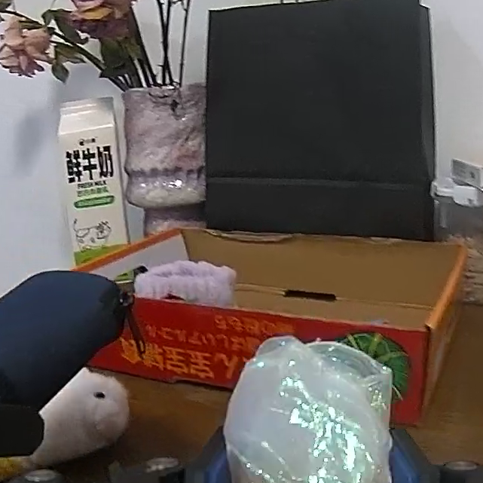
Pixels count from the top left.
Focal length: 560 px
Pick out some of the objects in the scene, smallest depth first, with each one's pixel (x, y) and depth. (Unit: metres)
red cardboard box: [395, 302], 0.574 m
marbled flower vase: [164, 126], 0.615 m
white milk carton: [94, 210], 0.643 m

